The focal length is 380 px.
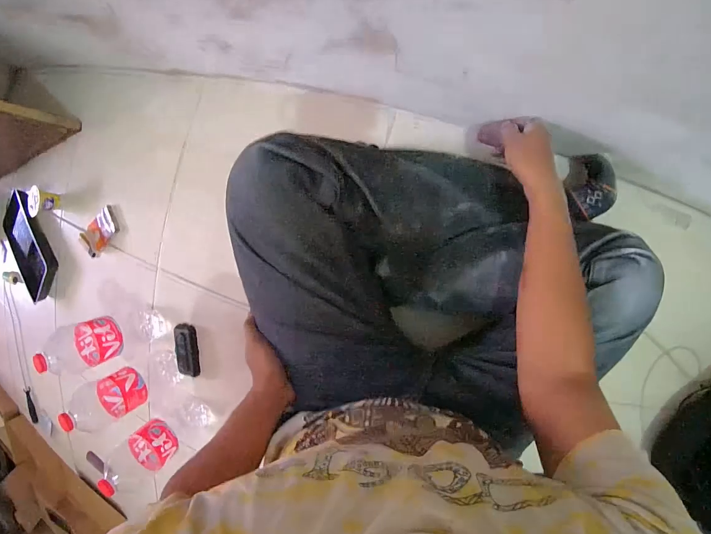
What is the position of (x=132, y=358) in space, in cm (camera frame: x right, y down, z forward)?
(-52.4, 21.6, 75.2)

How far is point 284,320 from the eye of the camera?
451 millimetres

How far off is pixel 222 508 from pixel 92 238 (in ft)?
2.678

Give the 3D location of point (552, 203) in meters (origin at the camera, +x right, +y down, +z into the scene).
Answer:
(0.216, -0.069, 0.375)

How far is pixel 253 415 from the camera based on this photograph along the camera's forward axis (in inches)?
17.48

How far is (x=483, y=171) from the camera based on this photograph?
50.1cm

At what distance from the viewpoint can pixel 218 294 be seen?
0.700 meters

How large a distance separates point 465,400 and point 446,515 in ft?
0.897

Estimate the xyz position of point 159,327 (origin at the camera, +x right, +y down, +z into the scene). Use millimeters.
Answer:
(-425, 133, 732)

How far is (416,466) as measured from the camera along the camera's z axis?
26.9 cm

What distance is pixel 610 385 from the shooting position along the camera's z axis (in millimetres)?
567

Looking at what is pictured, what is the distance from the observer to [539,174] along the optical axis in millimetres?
384

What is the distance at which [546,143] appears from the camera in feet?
1.325

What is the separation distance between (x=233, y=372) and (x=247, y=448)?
11.53 inches

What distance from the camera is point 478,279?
1.534ft

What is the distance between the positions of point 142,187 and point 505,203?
715mm

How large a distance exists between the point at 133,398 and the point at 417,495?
0.574 meters

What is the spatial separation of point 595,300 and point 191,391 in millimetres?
768
